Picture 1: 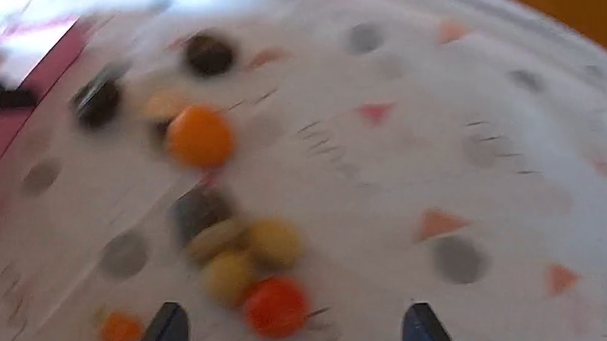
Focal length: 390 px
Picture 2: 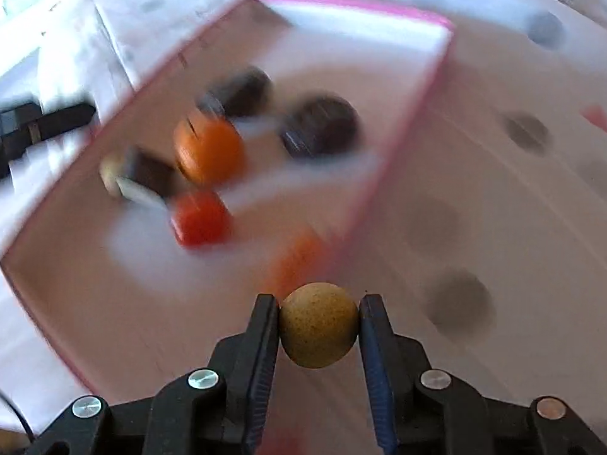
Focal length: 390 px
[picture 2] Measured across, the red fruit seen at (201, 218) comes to 1.2 in.
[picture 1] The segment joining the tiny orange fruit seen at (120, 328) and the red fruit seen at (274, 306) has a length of 3.0 in.
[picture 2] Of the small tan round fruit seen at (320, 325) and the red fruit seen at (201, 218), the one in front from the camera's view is the small tan round fruit.
